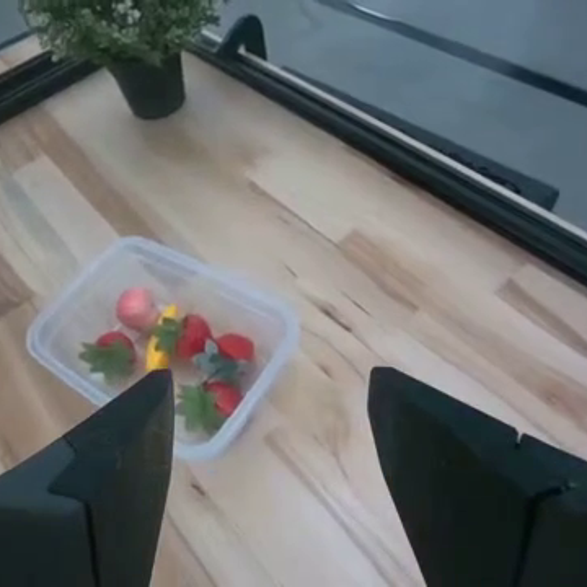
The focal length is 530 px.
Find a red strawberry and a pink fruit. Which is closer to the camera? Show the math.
Red strawberry: at (225, 392), depth ≈ 35.0 cm
Pink fruit: at (134, 307), depth ≈ 40.4 cm
Comparison: 35.0 < 40.4
Closer to the camera: red strawberry
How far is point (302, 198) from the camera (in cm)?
48.2
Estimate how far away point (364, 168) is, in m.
0.490
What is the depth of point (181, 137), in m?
0.568
